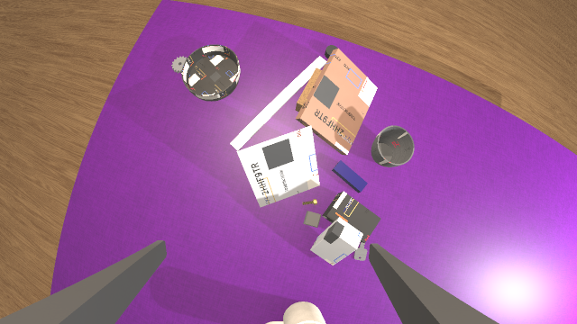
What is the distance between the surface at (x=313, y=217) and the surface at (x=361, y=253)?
12 cm.

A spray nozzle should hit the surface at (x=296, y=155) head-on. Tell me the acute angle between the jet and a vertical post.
56°.

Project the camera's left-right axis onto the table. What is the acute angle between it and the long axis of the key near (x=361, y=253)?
78°.

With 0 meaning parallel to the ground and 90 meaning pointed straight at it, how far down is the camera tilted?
79°.

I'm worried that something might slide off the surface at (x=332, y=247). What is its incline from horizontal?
55°.

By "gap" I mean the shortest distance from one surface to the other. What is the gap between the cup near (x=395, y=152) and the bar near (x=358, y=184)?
4 cm.

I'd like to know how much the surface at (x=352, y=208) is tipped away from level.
0°.

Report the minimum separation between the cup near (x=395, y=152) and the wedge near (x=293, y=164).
10 cm.

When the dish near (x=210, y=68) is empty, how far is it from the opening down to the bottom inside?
3 cm.

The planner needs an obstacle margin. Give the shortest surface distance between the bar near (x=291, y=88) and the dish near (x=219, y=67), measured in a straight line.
7 cm.

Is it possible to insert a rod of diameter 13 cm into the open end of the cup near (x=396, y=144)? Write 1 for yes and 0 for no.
0

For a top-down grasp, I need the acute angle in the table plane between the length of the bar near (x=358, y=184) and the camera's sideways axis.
40°.

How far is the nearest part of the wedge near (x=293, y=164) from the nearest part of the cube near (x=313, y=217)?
3 cm.

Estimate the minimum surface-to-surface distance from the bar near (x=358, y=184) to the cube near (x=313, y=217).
8 cm.

